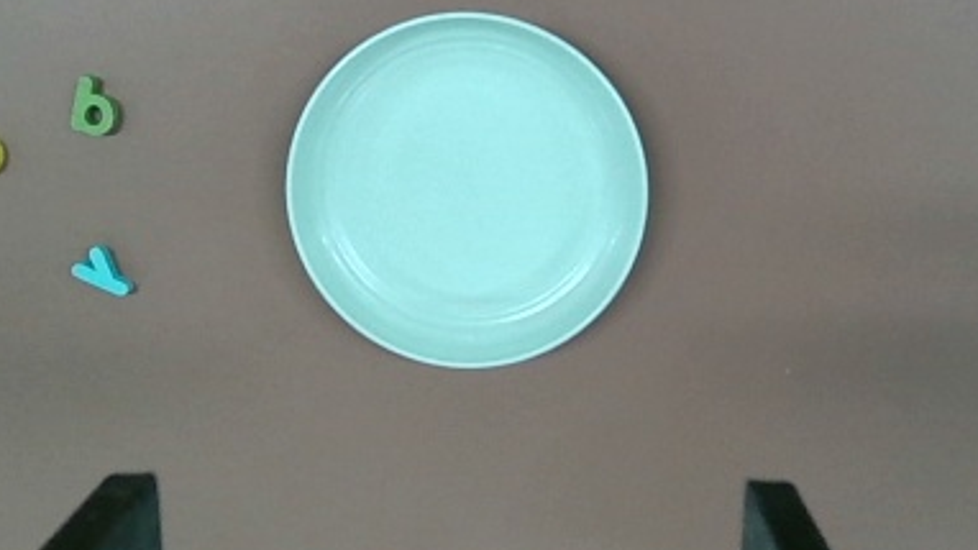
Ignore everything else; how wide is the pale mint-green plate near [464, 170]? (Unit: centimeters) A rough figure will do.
20 cm

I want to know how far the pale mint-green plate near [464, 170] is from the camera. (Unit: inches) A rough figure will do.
22 in

